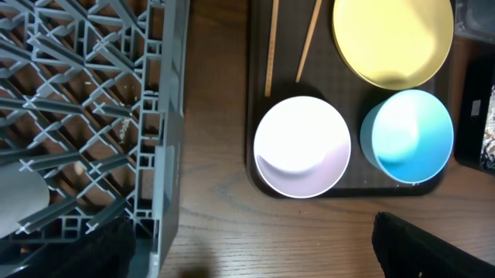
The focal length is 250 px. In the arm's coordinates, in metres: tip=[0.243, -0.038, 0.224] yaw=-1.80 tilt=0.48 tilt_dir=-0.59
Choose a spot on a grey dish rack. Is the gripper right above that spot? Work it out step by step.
Grey dish rack: pixel (28, 26)
Where the gripper would land: (215, 164)
Gap right in the image ~ -0.203 m
Gap up in the image ~ 0.152 m
Image right, in the arm's axes = (cos(yaw), sin(yaw)) = (cos(-1.80), sin(-1.80)) = (-0.227, -0.974)
Image up, in the arm's axes = (-sin(yaw), cos(yaw)) = (0.974, -0.227)
Move = gap right * image right + gap up * image up = -0.203 * (-0.227, -0.974) + 0.152 * (0.974, -0.227) = (0.194, 0.163) m
New position = tip + move = (0.243, -0.038) + (0.194, 0.163) = (0.437, 0.125) m
Distance to move = sqrt(0.194**2 + 0.163**2) = 0.253 m
Lined up (within 0.02 m)? 0.253 >= 0.02, so no
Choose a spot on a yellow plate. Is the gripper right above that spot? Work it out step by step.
Yellow plate: pixel (394, 33)
Where the gripper would land: (215, 164)
Gap right in the image ~ 0.252 m
Gap up in the image ~ 0.187 m
Image right, in the arm's axes = (cos(yaw), sin(yaw)) = (cos(-1.80), sin(-1.80)) = (-0.227, -0.974)
Image up, in the arm's axes = (-sin(yaw), cos(yaw)) = (0.974, -0.227)
Move = gap right * image right + gap up * image up = 0.252 * (-0.227, -0.974) + 0.187 * (0.974, -0.227) = (0.125, -0.288) m
New position = tip + move = (0.243, -0.038) + (0.125, -0.288) = (0.368, -0.326) m
Distance to move = sqrt(0.125**2 + (-0.288)**2) = 0.314 m
Lined up (within 0.02 m)? 0.314 >= 0.02, so no
